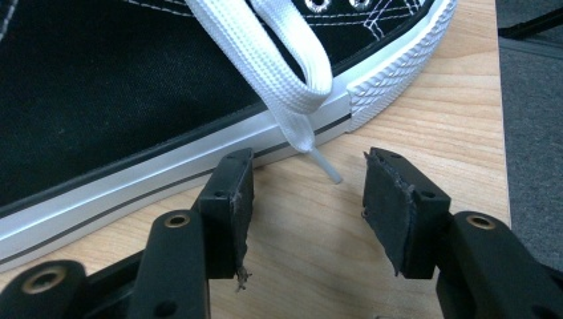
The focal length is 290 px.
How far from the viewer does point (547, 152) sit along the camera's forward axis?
33.25 inches

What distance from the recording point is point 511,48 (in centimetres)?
108.1

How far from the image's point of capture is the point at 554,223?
29.03 inches

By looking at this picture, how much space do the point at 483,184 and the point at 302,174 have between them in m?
0.073

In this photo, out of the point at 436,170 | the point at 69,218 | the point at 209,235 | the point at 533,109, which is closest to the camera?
the point at 209,235

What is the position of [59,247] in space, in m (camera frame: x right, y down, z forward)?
(-0.080, 0.032, 0.103)

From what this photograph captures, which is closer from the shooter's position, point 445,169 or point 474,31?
point 445,169

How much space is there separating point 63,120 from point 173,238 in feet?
0.158

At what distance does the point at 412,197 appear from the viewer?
0.069 meters

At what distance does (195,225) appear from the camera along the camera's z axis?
6.3cm

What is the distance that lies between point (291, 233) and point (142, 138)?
6.0 centimetres

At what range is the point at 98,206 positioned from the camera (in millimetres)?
96

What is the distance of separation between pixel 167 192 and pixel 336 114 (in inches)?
2.78

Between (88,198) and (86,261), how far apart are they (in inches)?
1.11

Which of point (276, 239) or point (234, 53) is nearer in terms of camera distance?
point (234, 53)

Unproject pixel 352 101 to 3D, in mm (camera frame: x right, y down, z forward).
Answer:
(27, -21, 108)

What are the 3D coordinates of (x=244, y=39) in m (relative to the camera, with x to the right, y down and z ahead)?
(-0.009, -0.030, 0.071)

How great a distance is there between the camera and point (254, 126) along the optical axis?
99 millimetres

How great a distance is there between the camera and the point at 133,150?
0.087m

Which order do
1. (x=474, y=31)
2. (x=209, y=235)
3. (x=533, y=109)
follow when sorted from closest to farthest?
(x=209, y=235), (x=474, y=31), (x=533, y=109)

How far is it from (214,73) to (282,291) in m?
0.074

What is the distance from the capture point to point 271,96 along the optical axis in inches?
3.10

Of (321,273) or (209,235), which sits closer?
(209,235)
